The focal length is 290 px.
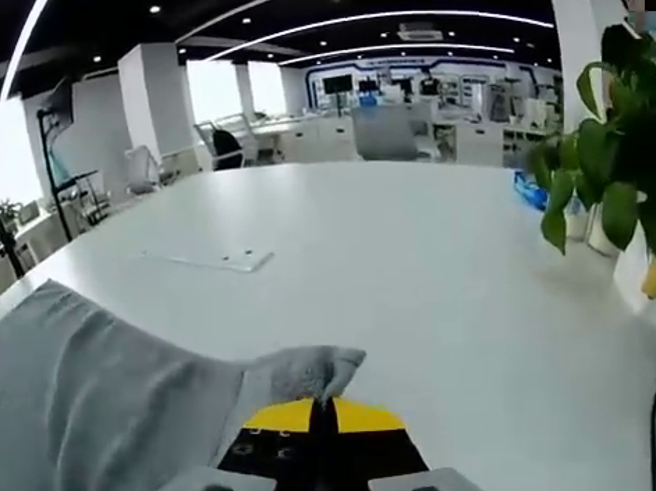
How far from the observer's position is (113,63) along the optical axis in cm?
325.3

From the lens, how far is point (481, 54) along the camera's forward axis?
5.039 m

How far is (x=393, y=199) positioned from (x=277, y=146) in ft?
8.472

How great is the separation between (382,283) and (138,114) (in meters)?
4.759

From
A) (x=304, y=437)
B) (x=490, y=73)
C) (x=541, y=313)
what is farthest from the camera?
(x=490, y=73)

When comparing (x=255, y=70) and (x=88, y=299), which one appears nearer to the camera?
(x=88, y=299)

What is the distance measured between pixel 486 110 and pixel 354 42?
4.620 meters

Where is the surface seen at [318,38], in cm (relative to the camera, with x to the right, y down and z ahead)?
(-15.7, -458.2, 532.3)

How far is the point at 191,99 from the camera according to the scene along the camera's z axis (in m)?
4.443

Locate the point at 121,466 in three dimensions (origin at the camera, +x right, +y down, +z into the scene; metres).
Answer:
(-0.149, 0.157, 0.127)

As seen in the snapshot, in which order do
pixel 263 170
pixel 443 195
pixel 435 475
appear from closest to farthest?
pixel 435 475 < pixel 443 195 < pixel 263 170

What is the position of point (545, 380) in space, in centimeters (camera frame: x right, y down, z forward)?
(17.1, 10.0, 16.6)

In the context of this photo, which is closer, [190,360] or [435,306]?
[190,360]

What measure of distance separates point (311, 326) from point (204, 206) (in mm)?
513

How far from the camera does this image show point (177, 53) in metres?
3.695

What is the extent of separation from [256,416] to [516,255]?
0.360 meters

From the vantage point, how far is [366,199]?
1.809 feet

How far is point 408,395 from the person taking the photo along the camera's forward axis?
0.184m

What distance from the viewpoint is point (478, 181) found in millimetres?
613

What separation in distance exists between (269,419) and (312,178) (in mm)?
692

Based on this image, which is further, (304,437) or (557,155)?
(557,155)

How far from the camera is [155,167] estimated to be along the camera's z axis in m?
2.950

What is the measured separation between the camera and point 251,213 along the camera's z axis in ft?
1.821
